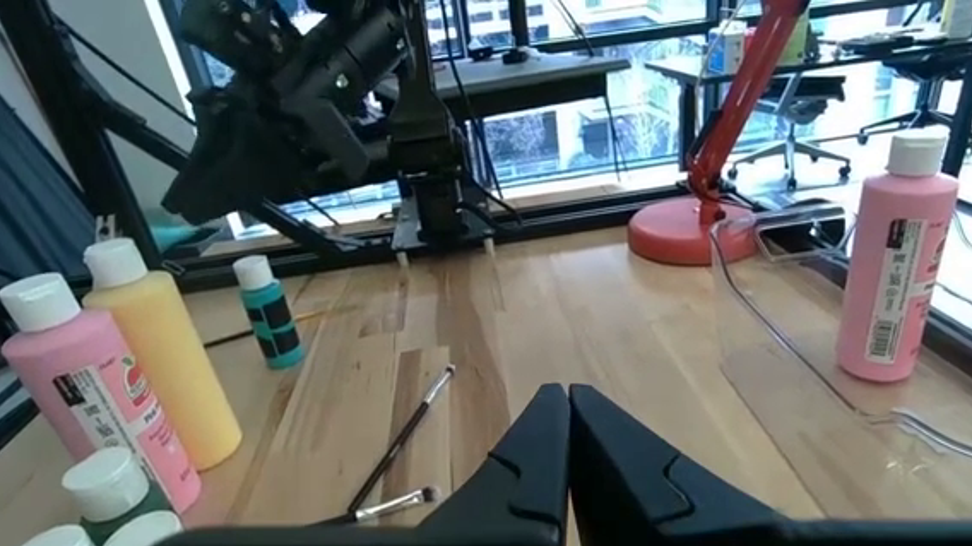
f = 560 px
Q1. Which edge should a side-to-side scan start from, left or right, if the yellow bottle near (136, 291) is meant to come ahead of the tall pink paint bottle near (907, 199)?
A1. Left

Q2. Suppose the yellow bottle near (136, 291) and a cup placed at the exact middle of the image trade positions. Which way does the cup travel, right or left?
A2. Left

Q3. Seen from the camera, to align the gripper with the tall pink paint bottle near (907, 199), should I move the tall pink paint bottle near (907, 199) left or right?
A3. Left

